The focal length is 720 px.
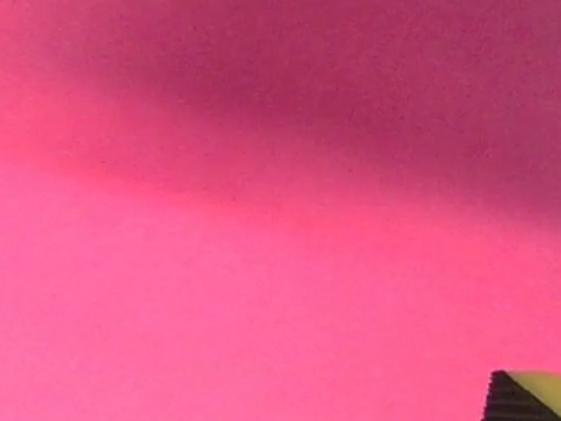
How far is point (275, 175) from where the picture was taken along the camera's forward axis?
0.135 meters

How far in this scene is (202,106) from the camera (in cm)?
13.2

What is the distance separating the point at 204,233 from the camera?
139mm

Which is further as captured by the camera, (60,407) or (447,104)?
(60,407)

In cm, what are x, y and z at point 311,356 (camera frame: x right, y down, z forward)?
(0.6, 2.8, 14.5)

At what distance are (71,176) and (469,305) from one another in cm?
8.0

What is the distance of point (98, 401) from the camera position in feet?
0.492

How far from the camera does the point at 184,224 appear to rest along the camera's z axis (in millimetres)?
138

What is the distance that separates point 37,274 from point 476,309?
0.281 feet

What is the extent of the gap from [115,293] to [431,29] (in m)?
0.078

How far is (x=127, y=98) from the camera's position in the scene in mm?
132

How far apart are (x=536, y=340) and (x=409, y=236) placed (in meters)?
0.031

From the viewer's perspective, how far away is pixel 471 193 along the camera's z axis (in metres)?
0.135

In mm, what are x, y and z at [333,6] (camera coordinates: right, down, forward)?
(9, -36, 126)

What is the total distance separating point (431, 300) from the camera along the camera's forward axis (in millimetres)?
141

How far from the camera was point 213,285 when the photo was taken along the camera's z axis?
0.142 metres

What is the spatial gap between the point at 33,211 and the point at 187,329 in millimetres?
39

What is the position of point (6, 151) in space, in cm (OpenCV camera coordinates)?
(-5.4, -1.1, 13.5)

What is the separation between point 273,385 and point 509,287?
4.9 centimetres
